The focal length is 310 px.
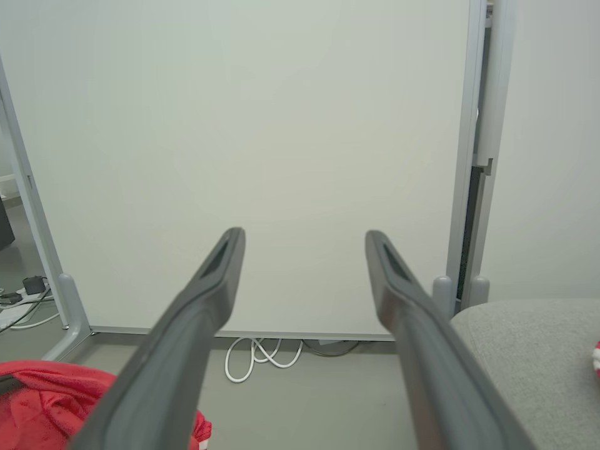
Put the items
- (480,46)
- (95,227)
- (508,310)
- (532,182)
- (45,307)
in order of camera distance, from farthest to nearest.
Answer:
(45,307), (95,227), (532,182), (480,46), (508,310)

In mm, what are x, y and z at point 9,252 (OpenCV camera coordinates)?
(-1650, 155, 1721)

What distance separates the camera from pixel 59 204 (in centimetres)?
75.3

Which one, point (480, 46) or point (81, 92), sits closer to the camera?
point (480, 46)

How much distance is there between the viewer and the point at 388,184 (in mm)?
632

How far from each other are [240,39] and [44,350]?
102.6 cm

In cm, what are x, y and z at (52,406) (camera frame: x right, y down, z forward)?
(-17.4, 12.7, 21.1)

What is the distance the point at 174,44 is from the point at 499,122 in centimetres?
64.0

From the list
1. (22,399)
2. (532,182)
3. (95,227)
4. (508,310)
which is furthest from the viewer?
(95,227)

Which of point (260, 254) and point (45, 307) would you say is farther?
point (45, 307)

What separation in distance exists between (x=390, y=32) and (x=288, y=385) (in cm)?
77.9

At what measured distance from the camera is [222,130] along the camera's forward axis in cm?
63.7

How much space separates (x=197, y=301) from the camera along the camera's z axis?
7.7cm

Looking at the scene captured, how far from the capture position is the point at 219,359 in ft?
2.722

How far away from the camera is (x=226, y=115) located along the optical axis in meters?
0.626

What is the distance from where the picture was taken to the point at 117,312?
2.779 ft

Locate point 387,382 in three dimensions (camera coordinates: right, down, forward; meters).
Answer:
(0.207, 0.375, 0.722)

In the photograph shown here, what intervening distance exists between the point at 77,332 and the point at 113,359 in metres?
0.123

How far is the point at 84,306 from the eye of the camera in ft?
2.815

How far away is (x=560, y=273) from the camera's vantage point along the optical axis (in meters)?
0.646

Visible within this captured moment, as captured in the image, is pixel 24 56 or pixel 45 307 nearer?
pixel 24 56

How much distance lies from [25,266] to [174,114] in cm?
148.4

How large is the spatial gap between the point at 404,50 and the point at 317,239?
0.407 meters
